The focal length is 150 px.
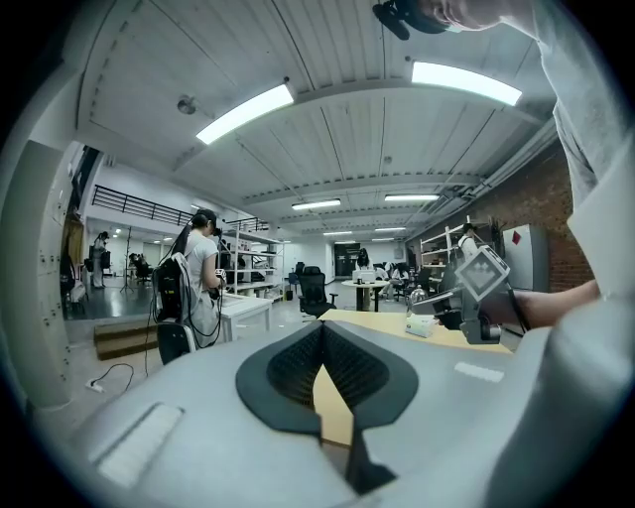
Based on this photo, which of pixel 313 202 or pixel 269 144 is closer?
pixel 269 144

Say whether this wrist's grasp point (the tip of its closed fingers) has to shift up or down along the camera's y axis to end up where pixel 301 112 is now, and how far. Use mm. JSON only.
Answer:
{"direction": "up", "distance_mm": 1625}

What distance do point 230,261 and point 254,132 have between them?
8.594ft

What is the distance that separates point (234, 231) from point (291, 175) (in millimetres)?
1656

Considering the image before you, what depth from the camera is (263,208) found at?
4.19 meters

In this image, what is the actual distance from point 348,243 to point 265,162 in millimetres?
3855

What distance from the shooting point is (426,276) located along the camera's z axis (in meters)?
3.18

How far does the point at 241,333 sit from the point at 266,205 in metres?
3.24

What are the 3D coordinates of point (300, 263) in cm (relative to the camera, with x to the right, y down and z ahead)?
(-65.7, 53.1, 526.5)

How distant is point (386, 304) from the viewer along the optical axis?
142.29 inches

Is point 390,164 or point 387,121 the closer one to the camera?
point 387,121

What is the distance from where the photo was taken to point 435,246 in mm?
3939

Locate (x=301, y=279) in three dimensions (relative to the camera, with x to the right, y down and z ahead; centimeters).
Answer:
(-30.5, 54.0, 256.7)

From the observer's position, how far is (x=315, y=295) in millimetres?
2559

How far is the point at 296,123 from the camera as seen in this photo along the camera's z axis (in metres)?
1.52

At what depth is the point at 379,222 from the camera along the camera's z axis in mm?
4774

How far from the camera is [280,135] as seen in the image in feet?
5.56

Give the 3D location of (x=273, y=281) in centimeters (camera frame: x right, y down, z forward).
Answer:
(-126.1, 91.5, 400.5)

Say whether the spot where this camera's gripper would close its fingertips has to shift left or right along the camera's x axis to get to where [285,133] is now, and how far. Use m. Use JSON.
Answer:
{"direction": "left", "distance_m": 0.450}

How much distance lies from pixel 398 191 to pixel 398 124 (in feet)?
6.59

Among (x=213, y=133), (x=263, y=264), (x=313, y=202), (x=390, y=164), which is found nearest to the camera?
(x=213, y=133)

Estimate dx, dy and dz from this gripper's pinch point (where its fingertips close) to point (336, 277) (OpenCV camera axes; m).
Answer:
(0.661, 0.998, 5.233)

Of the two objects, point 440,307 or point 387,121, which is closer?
point 440,307

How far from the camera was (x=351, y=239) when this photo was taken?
199.85 inches

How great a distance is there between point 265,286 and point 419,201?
4883mm

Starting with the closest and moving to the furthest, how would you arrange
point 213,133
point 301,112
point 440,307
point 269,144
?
1. point 440,307
2. point 213,133
3. point 301,112
4. point 269,144

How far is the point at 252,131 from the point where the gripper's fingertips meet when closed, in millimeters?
2332
